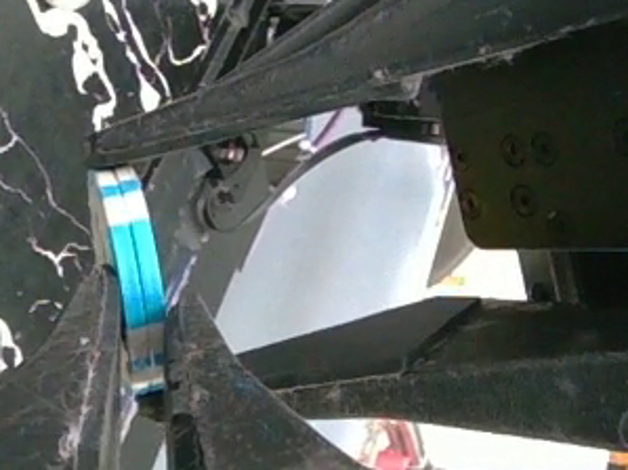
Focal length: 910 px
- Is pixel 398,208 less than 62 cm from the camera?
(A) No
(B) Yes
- (A)
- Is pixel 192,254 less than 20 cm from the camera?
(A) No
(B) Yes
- (A)
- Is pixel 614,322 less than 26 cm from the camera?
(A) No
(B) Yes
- (B)
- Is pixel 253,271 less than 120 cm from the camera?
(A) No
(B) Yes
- (B)
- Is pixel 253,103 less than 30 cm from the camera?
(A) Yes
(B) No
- (A)
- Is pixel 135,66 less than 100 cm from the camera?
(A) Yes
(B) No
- (A)
